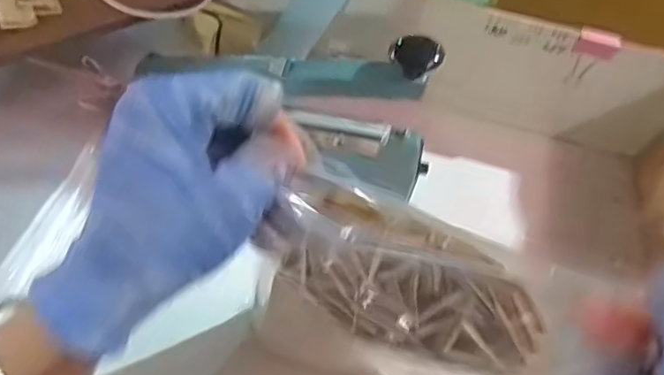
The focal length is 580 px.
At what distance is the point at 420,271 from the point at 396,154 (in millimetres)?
303

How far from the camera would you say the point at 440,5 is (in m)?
0.651

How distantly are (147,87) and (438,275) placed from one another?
17.0cm

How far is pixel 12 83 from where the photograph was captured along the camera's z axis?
564 mm

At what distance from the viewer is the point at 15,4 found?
488 millimetres

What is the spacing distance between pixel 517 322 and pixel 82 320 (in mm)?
199

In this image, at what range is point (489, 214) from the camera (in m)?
0.637

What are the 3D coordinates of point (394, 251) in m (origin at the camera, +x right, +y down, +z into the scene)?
(0.030, 0.033, 0.299)

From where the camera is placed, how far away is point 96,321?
20.2 centimetres

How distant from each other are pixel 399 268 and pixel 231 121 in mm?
123

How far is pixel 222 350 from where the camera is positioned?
502mm

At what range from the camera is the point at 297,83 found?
531 mm

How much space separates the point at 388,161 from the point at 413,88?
0.089 meters

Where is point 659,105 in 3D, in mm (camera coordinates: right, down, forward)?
(376, -94, 720)

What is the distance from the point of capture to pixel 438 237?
308mm

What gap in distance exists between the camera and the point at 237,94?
0.728ft

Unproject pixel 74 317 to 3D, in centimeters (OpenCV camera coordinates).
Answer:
(-9.5, 4.7, 20.3)

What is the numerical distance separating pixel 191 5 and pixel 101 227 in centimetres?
38.8
